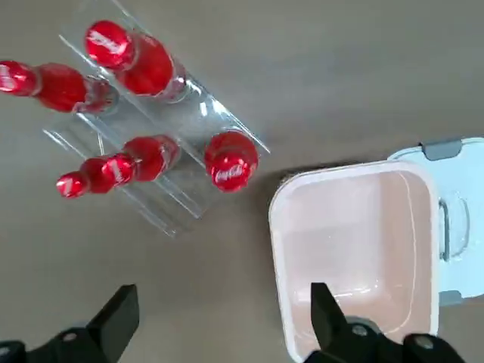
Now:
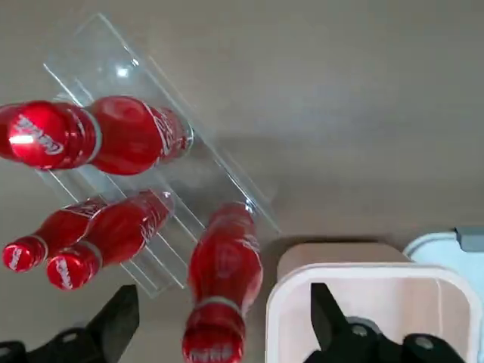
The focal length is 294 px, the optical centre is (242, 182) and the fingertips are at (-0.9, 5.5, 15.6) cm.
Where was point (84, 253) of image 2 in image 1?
[129, 157]
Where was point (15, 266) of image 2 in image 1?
[68, 193]
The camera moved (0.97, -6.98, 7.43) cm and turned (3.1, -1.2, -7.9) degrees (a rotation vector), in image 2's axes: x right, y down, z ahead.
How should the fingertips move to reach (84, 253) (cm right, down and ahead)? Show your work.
Match in image 1: (129, 157)
Lens distortion: small
Corrected for the turn = (129, 157) rotated by (-3.1, 1.2, 7.9) degrees = (140, 158)
Disparity in y = 158 - 253 = -95 px
Pixels from centre = 158 - 182 = -24 px
Depth = (focal length · move down - pixels from centre · move ahead) / disparity = (294 · (-6.98) - (-24) · 7.43) / (-95) = (-2052.12 - (-178.32)) / (-95) = -1873.8 / (-95) = 19.7 cm
Right of the camera = (x - centre x) · depth / focal length = (84 - 242) · 19.7 / 294 = -10.6 cm
Down from the camera = (y - centre y) · depth / focal length = (253 - 182) · 19.7 / 294 = 4.8 cm
Offset = (right, down, depth) - fingertips = (-10.6, 4.8, 19.7) - (-0.9, 5.5, 15.6) = (-9.7, -0.7, 4.1) cm
Between the fingers? no
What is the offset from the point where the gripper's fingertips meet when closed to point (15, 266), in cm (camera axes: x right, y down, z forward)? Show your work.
Match in image 1: (68, 193)
Lens distortion: small
Corrected for the turn = (68, 193) rotated by (-3.1, 1.2, 7.9) degrees = (75, 185)
Disparity in y = 185 - 266 = -81 px
Pixels from centre = 185 - 182 = 3 px
Depth = (focal length · move down - pixels from centre · move ahead) / disparity = (294 · (-6.98) - 3 · 7.43) / (-81) = (-2052.12 - 22.29) / (-81) = -2074.41 / (-81) = 25.6 cm
Right of the camera ≈ -20.0 cm
Down from the camera ≈ 7.4 cm
Offset = (right, down, depth) - fingertips = (-20.0, 7.4, 25.6) - (-0.9, 5.5, 15.6) = (-19.1, 1.9, 10.0) cm
Between the fingers? no
